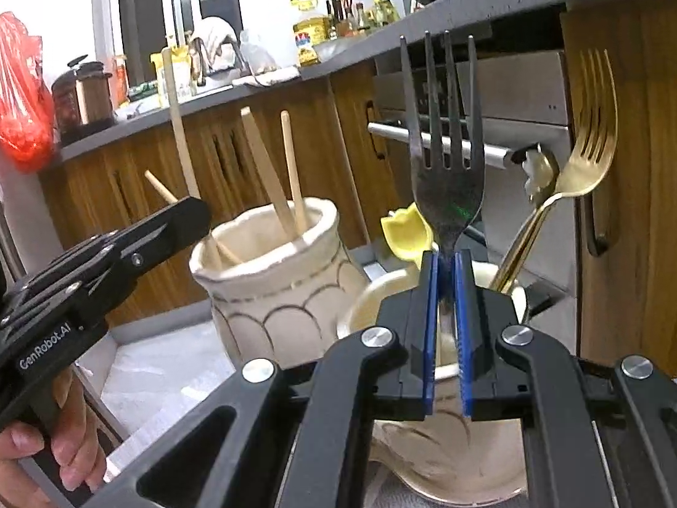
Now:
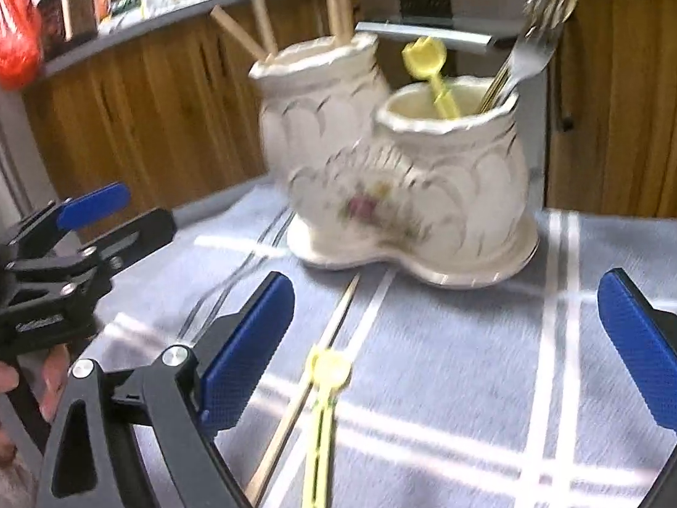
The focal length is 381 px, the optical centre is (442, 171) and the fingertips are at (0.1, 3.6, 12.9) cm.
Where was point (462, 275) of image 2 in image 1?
[460, 497]
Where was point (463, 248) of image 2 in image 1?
[458, 478]
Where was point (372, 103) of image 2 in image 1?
[336, 310]
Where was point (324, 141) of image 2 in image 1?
[279, 358]
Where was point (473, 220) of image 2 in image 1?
[466, 462]
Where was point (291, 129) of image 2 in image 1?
[238, 340]
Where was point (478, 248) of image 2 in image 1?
[477, 472]
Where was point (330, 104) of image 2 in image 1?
[280, 316]
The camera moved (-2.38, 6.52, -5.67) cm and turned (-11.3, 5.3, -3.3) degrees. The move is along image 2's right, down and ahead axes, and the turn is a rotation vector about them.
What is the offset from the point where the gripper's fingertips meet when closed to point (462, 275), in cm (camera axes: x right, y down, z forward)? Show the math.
In image 1: (460, 497)
Lens distortion: too large to triangulate
Depth by eye ≈ 22.0 cm
Right of the camera ≈ 1.2 cm
Down from the camera ≈ 6.2 cm
From the fingertips = (right, down, depth) - fingertips = (1.2, 6.2, 22.0) - (0.1, 3.6, 12.9) = (1.1, 2.6, 9.1) cm
Between the fingers? no
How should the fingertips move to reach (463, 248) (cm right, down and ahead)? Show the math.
In image 1: (458, 478)
Lens distortion: too large to triangulate
Depth by eye ≈ 21.1 cm
Right of the camera = (x - centre x) × depth / focal length = (463 - 442) × 21.1 / 381 = 1.2 cm
Down from the camera = (y - centre y) × depth / focal length = (248 - 171) × 21.1 / 381 = 4.3 cm
From the fingertips = (right, down, depth) - fingertips = (1.2, 4.3, 21.1) - (0.1, 3.6, 12.9) = (1.1, 0.7, 8.2) cm
Between the fingers? no
